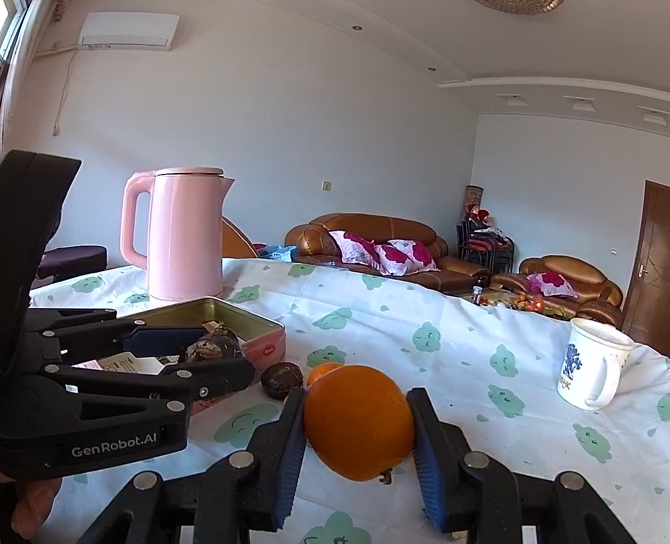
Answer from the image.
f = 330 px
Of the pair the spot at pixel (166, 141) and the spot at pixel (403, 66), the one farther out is the spot at pixel (403, 66).
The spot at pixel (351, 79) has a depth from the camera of 2.99 meters.
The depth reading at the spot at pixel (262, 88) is 2.50 meters.
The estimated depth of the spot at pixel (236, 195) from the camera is 2.62 meters.
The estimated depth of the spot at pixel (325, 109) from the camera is 2.92 meters.
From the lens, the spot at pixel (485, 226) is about 4.03 meters away.
